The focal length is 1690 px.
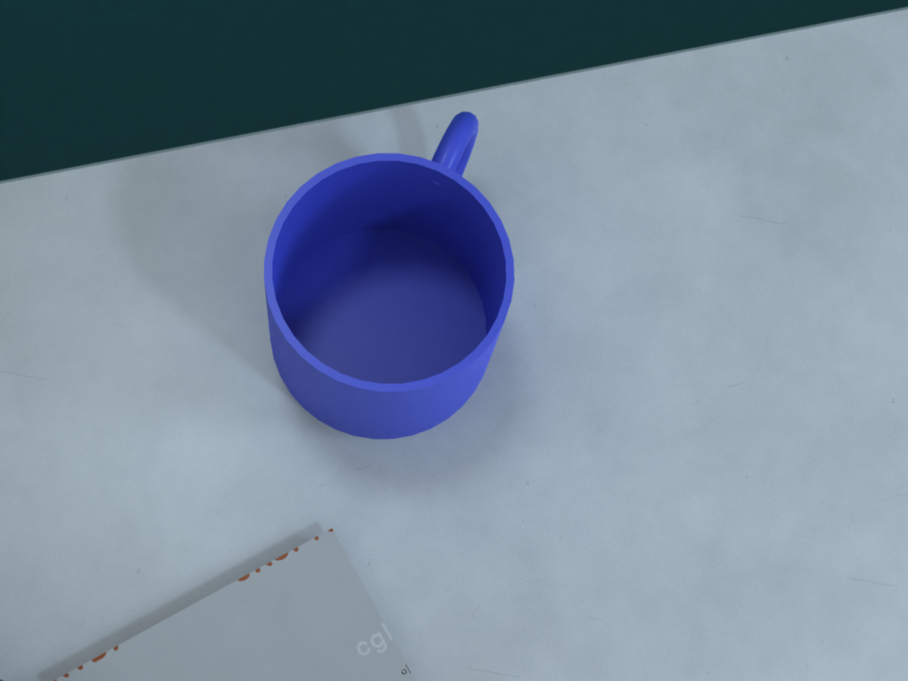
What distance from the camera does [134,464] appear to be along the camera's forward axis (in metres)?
0.674

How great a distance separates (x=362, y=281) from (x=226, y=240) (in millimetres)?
59

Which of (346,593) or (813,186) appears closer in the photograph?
(346,593)

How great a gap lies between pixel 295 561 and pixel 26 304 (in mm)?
153

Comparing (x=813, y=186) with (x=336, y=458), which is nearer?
(x=336, y=458)

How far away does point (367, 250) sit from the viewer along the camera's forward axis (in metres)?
0.701

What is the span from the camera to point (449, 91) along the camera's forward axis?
5.429ft

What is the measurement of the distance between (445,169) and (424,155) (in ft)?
0.295

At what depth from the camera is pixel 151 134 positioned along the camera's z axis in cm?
158.4

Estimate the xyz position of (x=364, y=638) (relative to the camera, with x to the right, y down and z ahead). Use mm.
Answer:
(-35, 115, 654)

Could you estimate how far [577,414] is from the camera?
0.694 m

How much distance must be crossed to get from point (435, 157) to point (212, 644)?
8.07 inches

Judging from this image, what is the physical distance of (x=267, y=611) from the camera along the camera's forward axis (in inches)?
25.75

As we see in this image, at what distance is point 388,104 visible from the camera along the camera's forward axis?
1.649 metres

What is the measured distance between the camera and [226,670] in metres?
0.647

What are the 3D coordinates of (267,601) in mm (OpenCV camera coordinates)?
(-72, 101, 655)
